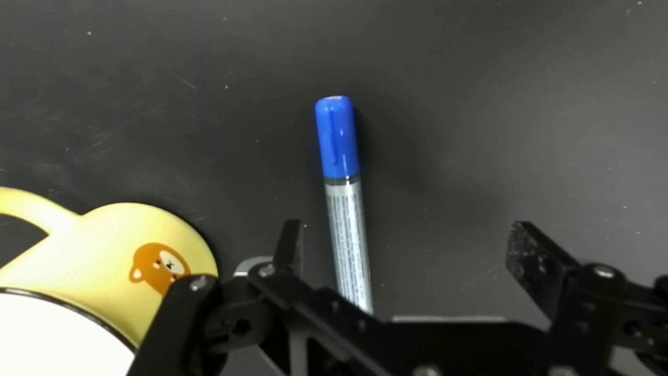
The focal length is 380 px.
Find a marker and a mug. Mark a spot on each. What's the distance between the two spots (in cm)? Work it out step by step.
Marker: at (335, 120), depth ≈ 16.6 cm
Mug: at (115, 252), depth ≈ 16.3 cm
Gap in the image plane ≈ 10.9 cm
Depth gap = 16.6 - 16.3 = 0.3 cm
Total distance = sqrt(gap in the image plane^2 + depth gap^2) = sqrt(10.9^2 + 0.3^2) = 10.9 cm
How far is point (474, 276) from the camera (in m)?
0.22
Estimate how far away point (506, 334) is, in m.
0.09
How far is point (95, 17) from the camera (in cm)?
17.0
